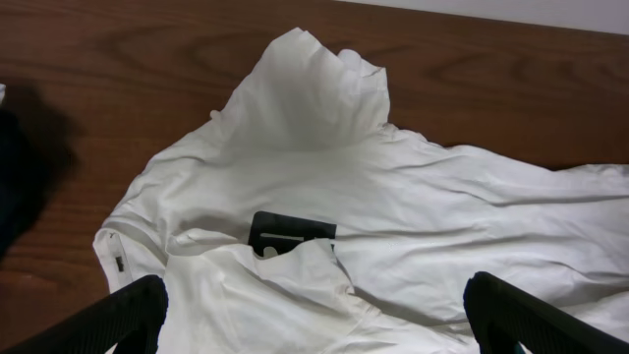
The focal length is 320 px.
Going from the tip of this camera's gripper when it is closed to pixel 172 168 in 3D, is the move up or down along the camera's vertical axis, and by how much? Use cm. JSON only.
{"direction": "up", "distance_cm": 4.2}

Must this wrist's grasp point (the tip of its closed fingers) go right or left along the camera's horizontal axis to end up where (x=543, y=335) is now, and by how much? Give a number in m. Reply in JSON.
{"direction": "right", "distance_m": 0.047}

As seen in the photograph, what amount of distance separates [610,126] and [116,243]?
2.114ft

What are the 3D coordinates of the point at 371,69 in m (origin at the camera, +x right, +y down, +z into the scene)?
(0.066, -0.133, 0.391)

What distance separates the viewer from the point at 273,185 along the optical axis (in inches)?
13.01

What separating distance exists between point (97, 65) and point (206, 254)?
239 millimetres

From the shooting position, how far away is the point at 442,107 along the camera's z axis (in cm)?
41.1

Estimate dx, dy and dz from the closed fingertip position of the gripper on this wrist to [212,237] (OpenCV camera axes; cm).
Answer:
(-9.4, 2.1, 19.7)

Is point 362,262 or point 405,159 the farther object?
point 405,159

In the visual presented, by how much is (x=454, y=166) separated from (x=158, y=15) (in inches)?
15.44

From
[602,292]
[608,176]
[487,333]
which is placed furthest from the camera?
[608,176]

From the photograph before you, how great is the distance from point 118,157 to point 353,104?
10.03 inches

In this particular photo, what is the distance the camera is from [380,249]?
33.4cm

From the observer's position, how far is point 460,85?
0.429m

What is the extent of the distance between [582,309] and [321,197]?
0.321 m

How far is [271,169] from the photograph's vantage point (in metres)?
0.334

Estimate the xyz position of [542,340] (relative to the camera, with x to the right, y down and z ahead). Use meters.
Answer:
(0.046, 0.033, 0.065)

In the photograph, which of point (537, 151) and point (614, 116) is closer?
point (537, 151)

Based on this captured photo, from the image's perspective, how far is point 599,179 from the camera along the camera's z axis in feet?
1.340

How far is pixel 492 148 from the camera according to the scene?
0.406 m

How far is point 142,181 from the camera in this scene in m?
0.293

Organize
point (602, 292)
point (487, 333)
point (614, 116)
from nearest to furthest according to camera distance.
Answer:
point (487, 333), point (602, 292), point (614, 116)

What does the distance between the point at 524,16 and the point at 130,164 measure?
0.579 metres

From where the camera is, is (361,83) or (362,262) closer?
(362,262)

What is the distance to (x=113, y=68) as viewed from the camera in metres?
0.340

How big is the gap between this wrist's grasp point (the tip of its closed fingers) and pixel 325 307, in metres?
0.227

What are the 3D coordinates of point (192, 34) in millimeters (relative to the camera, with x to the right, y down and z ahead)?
(-146, -167, 372)
